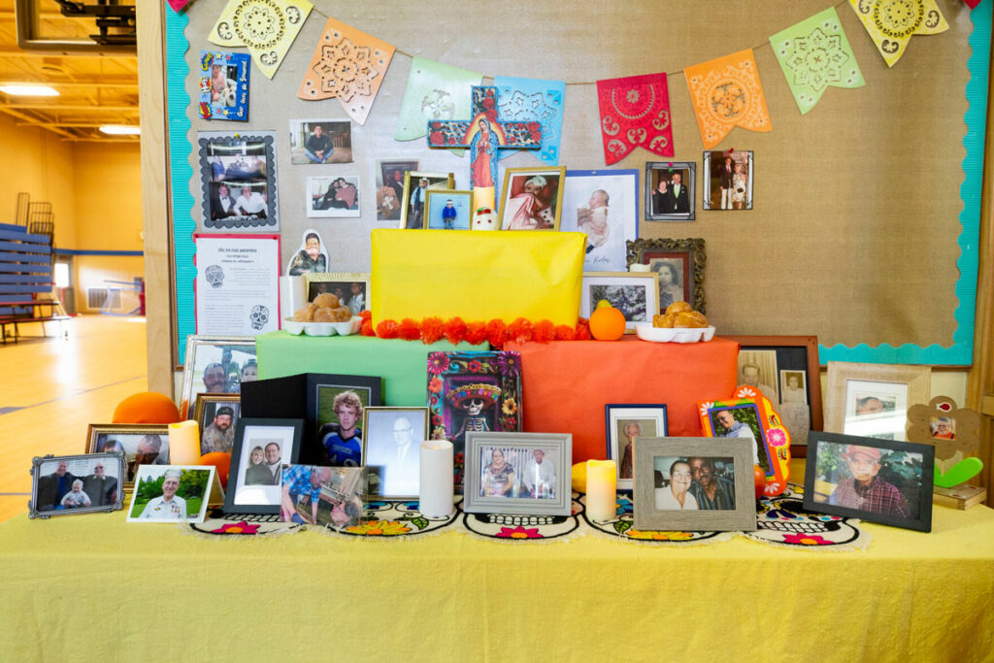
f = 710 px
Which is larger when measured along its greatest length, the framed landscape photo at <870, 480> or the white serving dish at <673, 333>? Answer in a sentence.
Comparing the framed landscape photo at <870, 480> and the white serving dish at <673, 333>, the one that measures more along its longest axis is the framed landscape photo.
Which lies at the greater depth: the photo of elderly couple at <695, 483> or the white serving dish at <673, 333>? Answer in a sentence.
Of the photo of elderly couple at <695, 483> and the white serving dish at <673, 333>, the more remote from the camera is the white serving dish.
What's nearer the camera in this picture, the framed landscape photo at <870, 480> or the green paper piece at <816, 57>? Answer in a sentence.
In the comparison between the framed landscape photo at <870, 480> and the green paper piece at <816, 57>, the closer to the camera is the framed landscape photo.
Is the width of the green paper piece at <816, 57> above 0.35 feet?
Yep.
